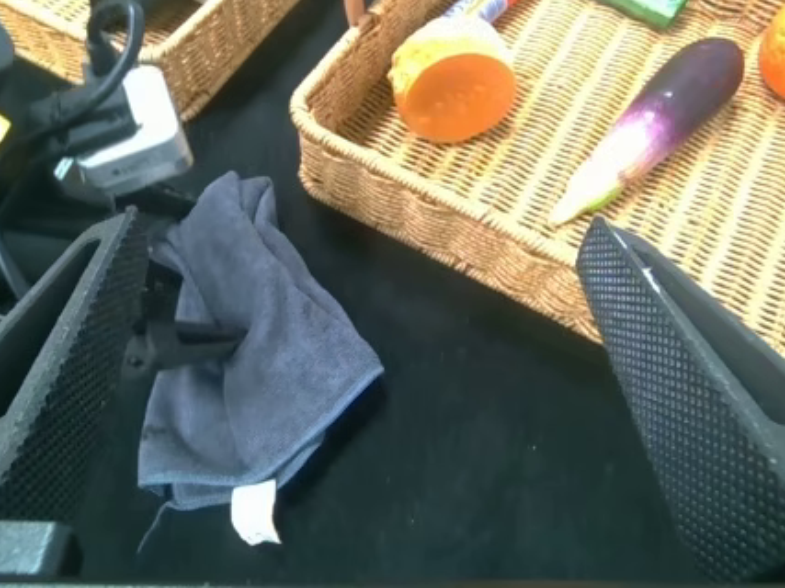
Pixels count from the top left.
* **the vegetable at [692, 89] width, estimated:** 3.6 cm
* **the vegetable at [692, 89] size along longest axis:** 16.8 cm
* **line length the vegetable at [692, 89] to the cloth at [241, 410]:** 33.1 cm
* **the cloth depth value:** 31.4 cm
